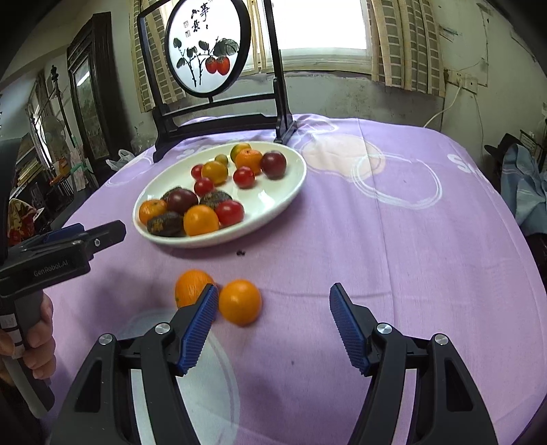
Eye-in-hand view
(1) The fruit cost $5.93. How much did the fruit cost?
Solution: The fruit cost $5.93.
(2) How far does pixel (241, 121) lie from the point of view of this shot?
Solution: ~42.9 centimetres
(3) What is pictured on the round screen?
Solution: Red fruit with leaves
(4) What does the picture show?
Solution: A black gripper reaches over a table toward two orange fruits, with an oval dish of fruit behind them.
(5) What's the depth of the round painted screen at (205, 58) in this frame?
Solution: ~32.2 centimetres
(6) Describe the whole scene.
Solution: A table covered with a pale purple cloth holds a white oval dish of mixed round fruit, with two orange fruits in front of it. Behind it stand a round decorated screen in a dark frame and a window with checked curtains. Black gripper jaws come in from the bottom, and a hand holds a black device at the left.
(7) What's the additional depth of pixel (312, 257) compared with pixel (345, 408)?
Solution: ~10.0 centimetres
